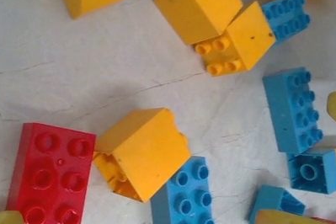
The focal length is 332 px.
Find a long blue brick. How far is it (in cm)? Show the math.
Location: (184, 216)
Edge pixels: (152, 221), (212, 214)
Apparent size = sqrt((212 - 152)^2 + (221 - 214)^2) = 60 px
Actual size ≈ 3.6 cm
Distance = focal length * actual size / apparent size = 332 * 3.6 / 60 = 19.9 cm
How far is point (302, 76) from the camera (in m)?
0.258
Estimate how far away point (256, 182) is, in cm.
25.4
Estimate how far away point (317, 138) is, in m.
0.264
